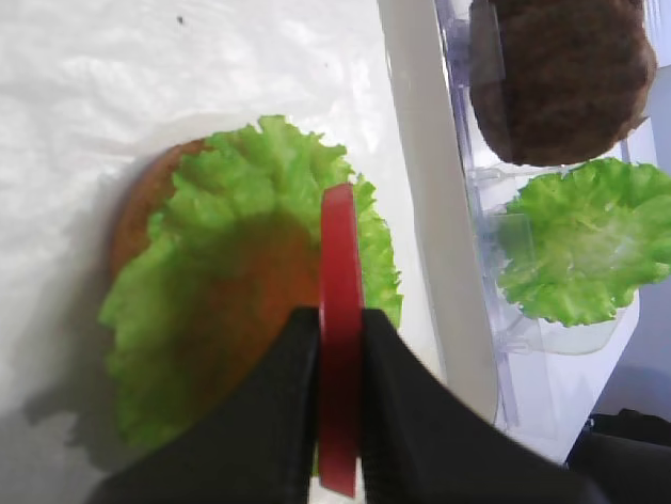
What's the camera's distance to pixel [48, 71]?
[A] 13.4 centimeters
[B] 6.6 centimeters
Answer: A
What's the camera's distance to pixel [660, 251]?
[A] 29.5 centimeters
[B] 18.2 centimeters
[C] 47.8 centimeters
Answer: A
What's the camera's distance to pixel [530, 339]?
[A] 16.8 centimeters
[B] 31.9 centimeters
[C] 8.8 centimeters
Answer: B
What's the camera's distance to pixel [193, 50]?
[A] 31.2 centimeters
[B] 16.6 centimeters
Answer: B
